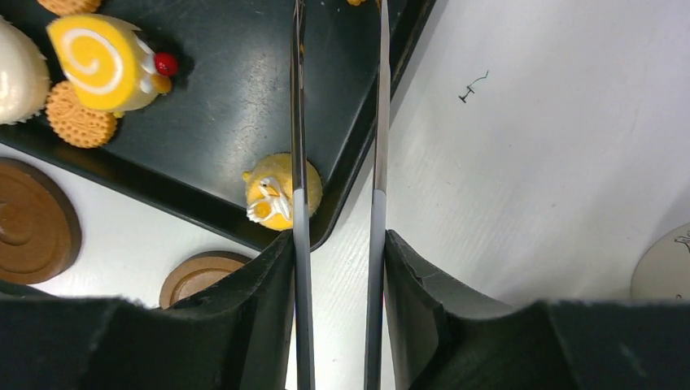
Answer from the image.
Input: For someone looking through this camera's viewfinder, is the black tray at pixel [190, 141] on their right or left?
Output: Left
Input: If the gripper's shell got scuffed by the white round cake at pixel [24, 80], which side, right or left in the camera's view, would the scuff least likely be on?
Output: Right
